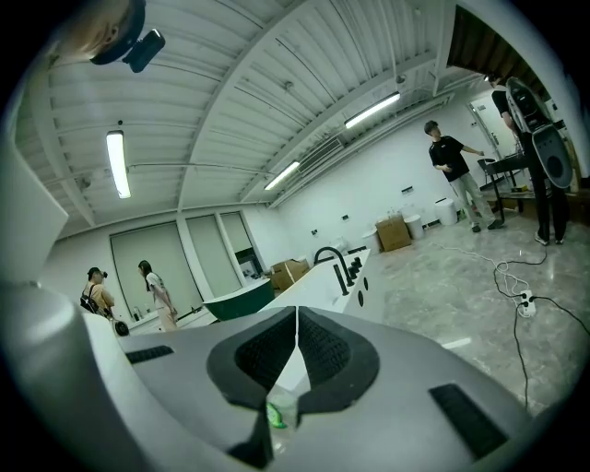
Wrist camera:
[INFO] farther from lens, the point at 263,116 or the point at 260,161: The point at 260,161.
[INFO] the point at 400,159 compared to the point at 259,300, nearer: The point at 259,300.
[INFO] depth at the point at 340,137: 9.5 feet.
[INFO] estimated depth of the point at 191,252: 8.5 feet.
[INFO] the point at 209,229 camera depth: 10.4 feet.
